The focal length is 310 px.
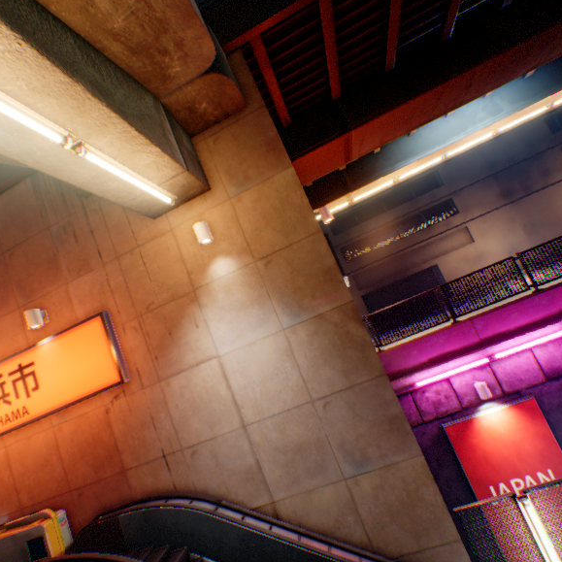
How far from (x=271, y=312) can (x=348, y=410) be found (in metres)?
2.40

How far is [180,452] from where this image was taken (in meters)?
6.57

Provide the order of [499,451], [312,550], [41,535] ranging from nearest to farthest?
[312,550] < [41,535] < [499,451]

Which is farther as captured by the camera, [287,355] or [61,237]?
[61,237]

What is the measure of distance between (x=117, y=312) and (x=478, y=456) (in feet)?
34.6

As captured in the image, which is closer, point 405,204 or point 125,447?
point 125,447

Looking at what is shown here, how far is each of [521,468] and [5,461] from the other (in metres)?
13.5

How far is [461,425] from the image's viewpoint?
9.04 m

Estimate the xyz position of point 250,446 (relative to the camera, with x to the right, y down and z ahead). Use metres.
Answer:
(-0.60, 3.33, 6.24)

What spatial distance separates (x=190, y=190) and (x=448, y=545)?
8.16 metres

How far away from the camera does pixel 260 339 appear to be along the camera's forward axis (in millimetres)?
6351

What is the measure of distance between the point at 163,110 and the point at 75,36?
213 centimetres

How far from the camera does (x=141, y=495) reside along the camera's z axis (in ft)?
22.0

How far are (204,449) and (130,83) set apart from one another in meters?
6.86

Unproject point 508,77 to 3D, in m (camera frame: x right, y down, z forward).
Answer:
(7.61, -6.82, 10.37)

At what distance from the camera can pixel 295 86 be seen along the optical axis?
939cm

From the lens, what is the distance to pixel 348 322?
5.98 m

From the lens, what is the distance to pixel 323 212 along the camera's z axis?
8.45 m

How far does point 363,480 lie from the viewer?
18.8 ft

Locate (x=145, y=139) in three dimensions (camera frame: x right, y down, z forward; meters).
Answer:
(-2.04, -2.13, 4.71)

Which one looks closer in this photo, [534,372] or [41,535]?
[41,535]

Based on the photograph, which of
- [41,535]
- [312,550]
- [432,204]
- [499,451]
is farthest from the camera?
[432,204]

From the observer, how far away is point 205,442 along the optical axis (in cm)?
646
